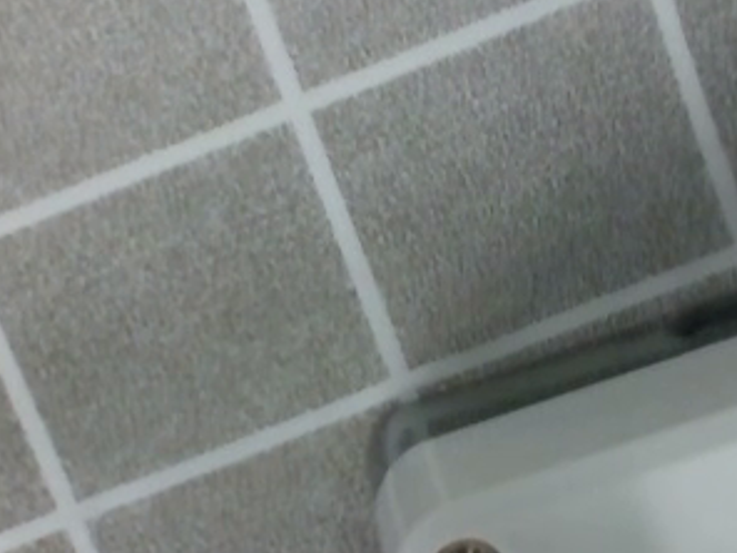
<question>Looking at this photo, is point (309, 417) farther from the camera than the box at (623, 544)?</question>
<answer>yes</answer>
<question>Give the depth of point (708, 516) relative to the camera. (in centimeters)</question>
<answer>13.0 cm from the camera.</answer>
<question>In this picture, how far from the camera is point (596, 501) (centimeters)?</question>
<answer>Around 13.0 cm.</answer>
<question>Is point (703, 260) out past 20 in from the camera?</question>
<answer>no</answer>
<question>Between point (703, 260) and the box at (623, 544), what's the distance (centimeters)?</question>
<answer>approx 7.0 cm</answer>
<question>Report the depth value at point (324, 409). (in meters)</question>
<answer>0.193 m or so.</answer>
